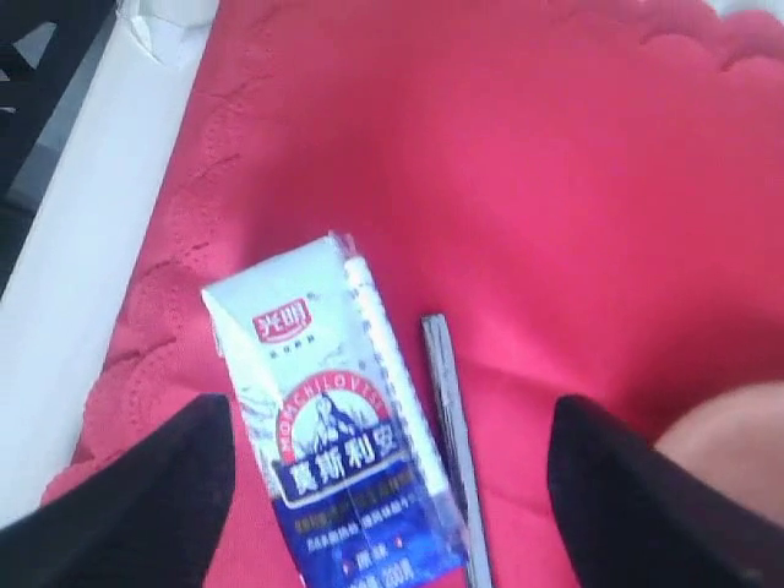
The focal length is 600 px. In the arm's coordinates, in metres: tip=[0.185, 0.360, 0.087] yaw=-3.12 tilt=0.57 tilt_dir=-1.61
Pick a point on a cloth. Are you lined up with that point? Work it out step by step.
Cloth: at (551, 172)
Where the gripper would land: (383, 426)
Error right in the picture ≈ 0.072 m
Error up in the picture ≈ 0.101 m
Picture right, in the arm's axes = (cos(yaw), sin(yaw)) = (cos(-3.12), sin(-3.12)) = (-1.000, -0.022)
Picture up, in the arm's axes = (-sin(yaw), cos(yaw)) = (0.022, -1.000)
Move = error right * picture right + error up * picture up = 0.072 * (-1.000, -0.022) + 0.101 * (0.022, -1.000) = (-0.070, -0.103) m
Goal = tip + move = (0.185, 0.360) + (-0.070, -0.103) = (0.115, 0.257) m
Distance to move = sqrt((-0.070)^2 + (-0.103)^2) = 0.125 m
Lined up (within 0.02 m)? 0.125 >= 0.02, so no
